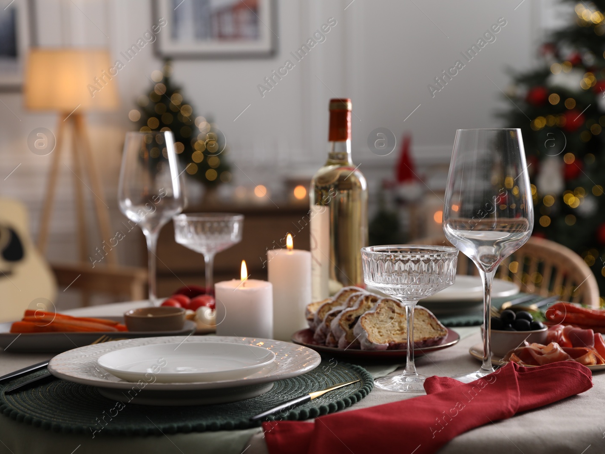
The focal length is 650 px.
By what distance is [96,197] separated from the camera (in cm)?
330

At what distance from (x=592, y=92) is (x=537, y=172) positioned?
0.46m

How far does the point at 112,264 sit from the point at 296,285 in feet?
7.83

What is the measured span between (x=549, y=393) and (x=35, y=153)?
3.45 metres

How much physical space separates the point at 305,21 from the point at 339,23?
21 cm

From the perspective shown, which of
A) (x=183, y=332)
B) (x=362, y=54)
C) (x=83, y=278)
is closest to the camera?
(x=183, y=332)

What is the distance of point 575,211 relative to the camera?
3.24 m

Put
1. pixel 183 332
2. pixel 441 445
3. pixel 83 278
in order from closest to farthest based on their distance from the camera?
pixel 441 445 → pixel 183 332 → pixel 83 278

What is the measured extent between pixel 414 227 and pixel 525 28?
153 centimetres

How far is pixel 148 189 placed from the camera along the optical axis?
1.27m

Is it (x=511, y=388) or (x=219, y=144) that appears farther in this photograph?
(x=219, y=144)

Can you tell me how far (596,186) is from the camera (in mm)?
3146

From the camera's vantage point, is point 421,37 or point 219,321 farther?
point 421,37

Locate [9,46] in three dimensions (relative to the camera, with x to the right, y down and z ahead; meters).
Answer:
(-1.62, -1.00, 3.55)

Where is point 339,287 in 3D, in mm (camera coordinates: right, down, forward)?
(66, 109, 1164)

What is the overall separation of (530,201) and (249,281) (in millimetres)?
453

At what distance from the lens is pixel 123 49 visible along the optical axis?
3719 mm

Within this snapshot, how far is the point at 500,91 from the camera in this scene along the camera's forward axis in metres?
4.02

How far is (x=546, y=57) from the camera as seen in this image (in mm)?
3438

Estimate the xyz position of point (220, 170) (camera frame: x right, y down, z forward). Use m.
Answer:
(-0.44, -0.30, 3.49)

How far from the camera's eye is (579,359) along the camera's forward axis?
87 cm

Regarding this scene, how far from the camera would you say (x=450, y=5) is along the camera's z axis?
12.9ft

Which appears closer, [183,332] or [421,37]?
[183,332]
